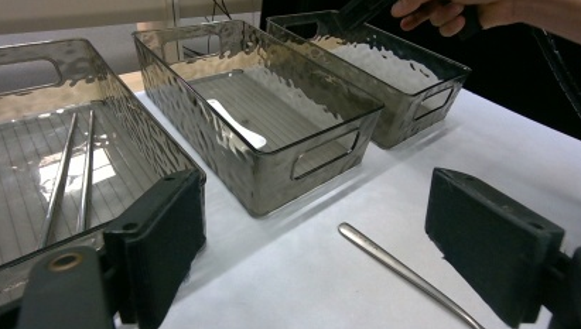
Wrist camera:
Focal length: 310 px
| the spot at column 349, row 20 observed depth | 362 mm |
| viewer distance to the spot at column 88, row 79 | 348 mm |
| distance camera to the spot at column 168, row 55 | 397 mm |
| the spot at column 57, row 202 depth value | 255 mm |
| camera-to-spot at column 501, row 222 distance | 66 mm |
| estimated depth of the spot at column 26, row 108 | 330 mm |
| viewer distance to the spot at column 516, row 180 | 365 mm |
